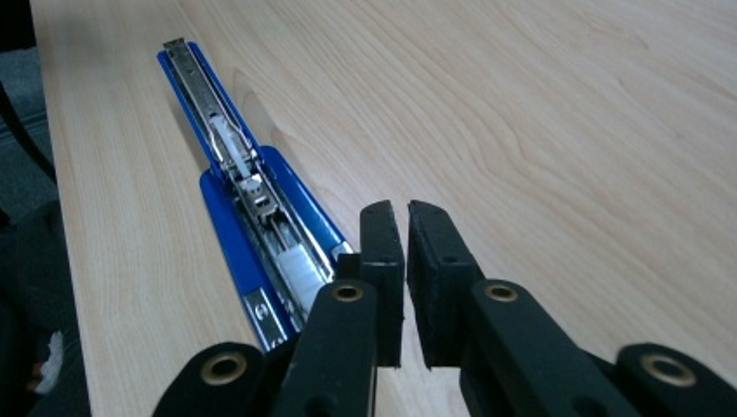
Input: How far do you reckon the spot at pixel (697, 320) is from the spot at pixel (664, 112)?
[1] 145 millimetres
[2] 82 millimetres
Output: 1
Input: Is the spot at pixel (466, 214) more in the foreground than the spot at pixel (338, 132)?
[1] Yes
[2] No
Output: 1
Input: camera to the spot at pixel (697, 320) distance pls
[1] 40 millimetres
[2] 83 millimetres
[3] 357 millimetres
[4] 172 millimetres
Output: 4
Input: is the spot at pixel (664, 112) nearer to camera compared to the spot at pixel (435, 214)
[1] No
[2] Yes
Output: 1
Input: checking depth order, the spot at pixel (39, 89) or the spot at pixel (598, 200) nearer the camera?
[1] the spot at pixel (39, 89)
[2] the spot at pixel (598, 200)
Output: 2
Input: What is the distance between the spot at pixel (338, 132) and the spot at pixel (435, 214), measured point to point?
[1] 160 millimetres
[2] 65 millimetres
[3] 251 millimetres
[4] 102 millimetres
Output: 1
